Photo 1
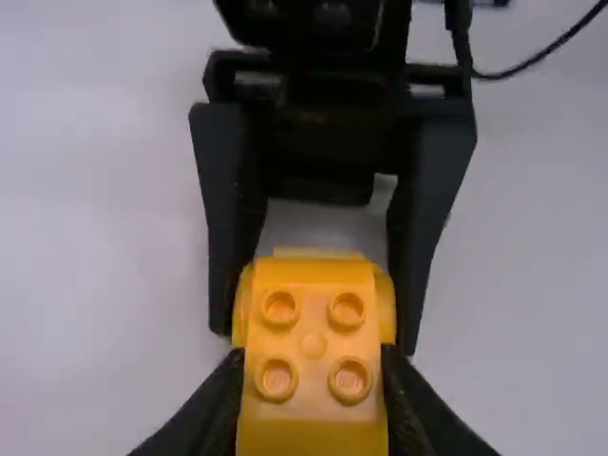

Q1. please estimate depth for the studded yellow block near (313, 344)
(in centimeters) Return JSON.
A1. {"value_cm": 8.9}

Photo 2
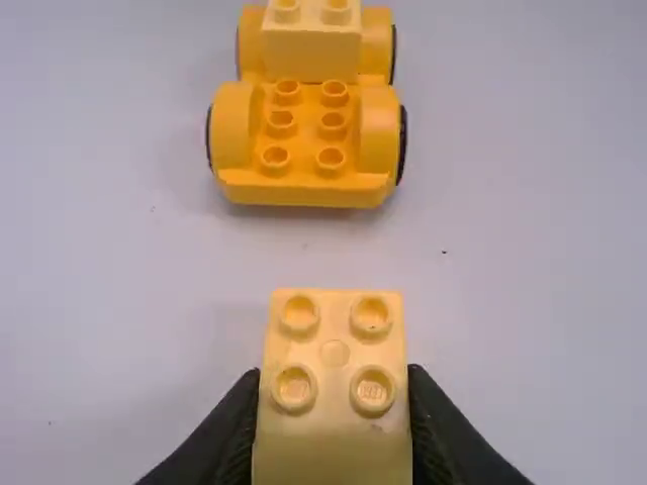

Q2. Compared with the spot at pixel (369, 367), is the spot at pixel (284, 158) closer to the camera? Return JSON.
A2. {"value": false}

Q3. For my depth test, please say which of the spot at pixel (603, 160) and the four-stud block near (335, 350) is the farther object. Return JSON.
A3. {"value": "spot at pixel (603, 160)"}

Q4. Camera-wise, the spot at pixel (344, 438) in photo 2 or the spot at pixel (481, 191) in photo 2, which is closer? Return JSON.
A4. {"value": "spot at pixel (344, 438) in photo 2"}

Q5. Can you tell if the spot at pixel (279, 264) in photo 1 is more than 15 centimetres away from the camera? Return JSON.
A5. {"value": false}

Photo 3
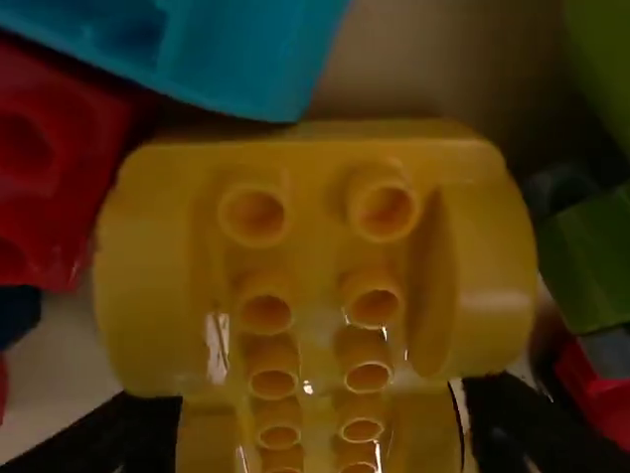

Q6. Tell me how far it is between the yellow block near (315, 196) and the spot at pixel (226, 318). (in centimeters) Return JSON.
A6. {"value_cm": 2.6}

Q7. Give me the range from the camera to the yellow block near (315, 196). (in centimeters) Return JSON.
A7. {"value_cm": 5.6}

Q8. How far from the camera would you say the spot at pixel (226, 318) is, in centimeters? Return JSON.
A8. {"value_cm": 6.4}

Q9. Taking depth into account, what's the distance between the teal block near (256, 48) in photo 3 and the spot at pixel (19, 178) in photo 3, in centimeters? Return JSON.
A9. {"value_cm": 3.3}

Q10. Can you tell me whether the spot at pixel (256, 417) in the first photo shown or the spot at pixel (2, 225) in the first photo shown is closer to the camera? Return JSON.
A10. {"value": "spot at pixel (256, 417) in the first photo shown"}

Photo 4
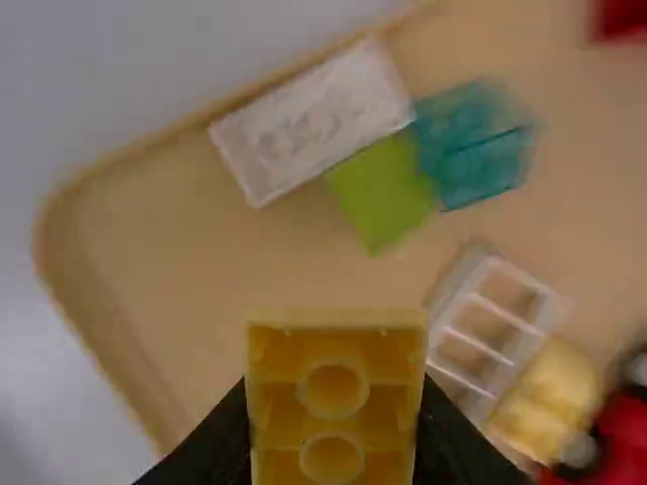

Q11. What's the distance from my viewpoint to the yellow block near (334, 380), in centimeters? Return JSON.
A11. {"value_cm": 7.2}

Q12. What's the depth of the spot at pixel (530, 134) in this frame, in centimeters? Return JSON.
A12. {"value_cm": 16.1}

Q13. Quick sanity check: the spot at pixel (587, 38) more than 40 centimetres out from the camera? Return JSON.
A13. {"value": false}

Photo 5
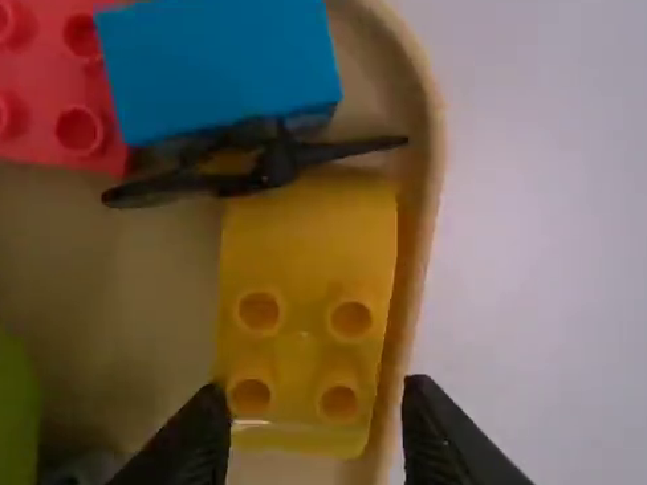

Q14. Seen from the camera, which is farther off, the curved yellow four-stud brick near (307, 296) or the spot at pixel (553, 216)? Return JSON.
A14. {"value": "spot at pixel (553, 216)"}

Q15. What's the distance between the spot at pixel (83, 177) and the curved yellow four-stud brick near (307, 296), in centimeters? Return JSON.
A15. {"value_cm": 5.3}

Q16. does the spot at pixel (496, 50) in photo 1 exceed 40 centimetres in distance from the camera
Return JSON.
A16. {"value": false}

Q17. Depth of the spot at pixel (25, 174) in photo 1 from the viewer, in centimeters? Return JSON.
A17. {"value_cm": 19.8}

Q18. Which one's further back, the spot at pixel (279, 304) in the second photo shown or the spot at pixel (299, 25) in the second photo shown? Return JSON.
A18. {"value": "spot at pixel (299, 25) in the second photo shown"}

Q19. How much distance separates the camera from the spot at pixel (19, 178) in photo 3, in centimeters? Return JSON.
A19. {"value_cm": 4.8}

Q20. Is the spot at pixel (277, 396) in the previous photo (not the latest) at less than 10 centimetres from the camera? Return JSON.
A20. {"value": true}

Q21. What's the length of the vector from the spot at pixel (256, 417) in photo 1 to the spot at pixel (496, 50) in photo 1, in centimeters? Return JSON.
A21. {"value_cm": 32.9}

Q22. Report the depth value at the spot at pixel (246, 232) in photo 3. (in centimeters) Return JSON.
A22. {"value_cm": 5.3}

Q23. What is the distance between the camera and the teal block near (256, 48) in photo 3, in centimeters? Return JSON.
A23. {"value_cm": 4.4}

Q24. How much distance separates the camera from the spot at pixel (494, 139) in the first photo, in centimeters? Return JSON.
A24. {"value_cm": 23.0}

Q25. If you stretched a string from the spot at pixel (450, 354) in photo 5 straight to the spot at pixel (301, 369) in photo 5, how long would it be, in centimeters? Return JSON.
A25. {"value_cm": 4.6}

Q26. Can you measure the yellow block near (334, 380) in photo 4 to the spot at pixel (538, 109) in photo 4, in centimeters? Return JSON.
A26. {"value_cm": 14.5}

